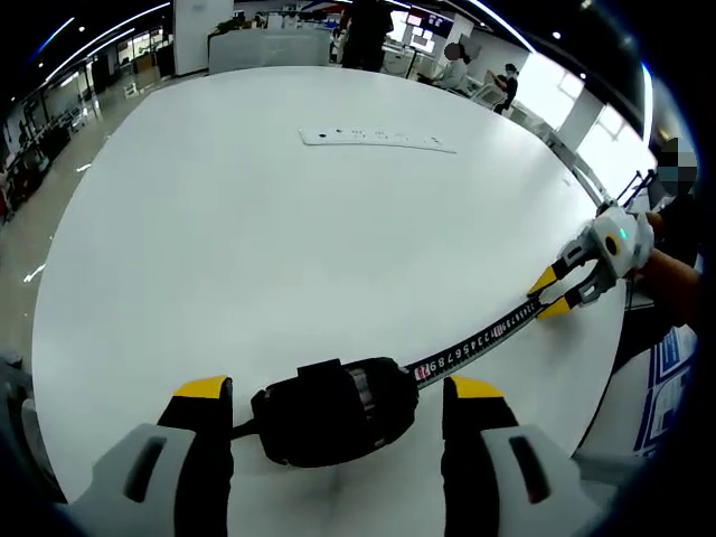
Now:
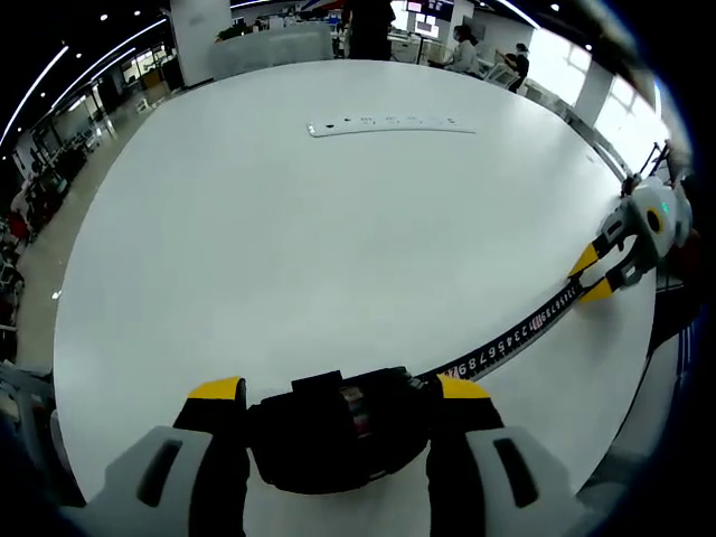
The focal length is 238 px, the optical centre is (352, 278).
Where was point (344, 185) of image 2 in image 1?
[331, 193]
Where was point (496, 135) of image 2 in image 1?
[476, 156]
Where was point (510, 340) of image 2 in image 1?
[474, 344]
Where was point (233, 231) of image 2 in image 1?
[225, 227]
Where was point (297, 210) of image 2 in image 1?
[287, 214]
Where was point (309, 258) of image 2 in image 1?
[297, 260]
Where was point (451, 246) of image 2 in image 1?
[426, 257]
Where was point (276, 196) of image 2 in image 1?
[268, 198]
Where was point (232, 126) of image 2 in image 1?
[226, 124]
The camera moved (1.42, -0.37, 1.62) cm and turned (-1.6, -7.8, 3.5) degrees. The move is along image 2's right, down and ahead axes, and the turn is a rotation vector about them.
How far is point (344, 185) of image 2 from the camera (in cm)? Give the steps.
Same point in image 1: (331, 193)
Lens distortion: small
With the camera's turn undone = (331, 193) rotated by (1.6, 7.8, -3.5) degrees = (358, 186)
Disparity in x = 358 - 344 = 14 px
Pixels from centre = 358 - 352 = 6 px
Depth = (focal length · move right - pixels from centre · move ahead) / disparity = (238 · 1.42 - 6 · 1.62) / 14 = (337.96 - 9.72) / 14 = 328.24 / 14 = 23.4 cm
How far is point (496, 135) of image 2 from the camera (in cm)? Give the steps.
Same point in image 1: (476, 156)
Lens distortion: too large to triangulate
Depth ≈ 34.3 cm
